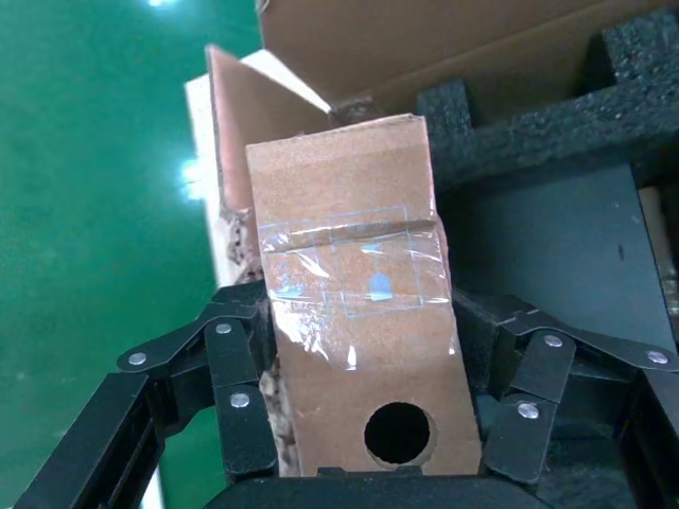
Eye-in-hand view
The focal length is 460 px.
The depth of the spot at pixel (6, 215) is 53.3 centimeters.
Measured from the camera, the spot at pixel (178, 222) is 47.6 centimeters away.
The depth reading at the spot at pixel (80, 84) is 51.3 centimeters.
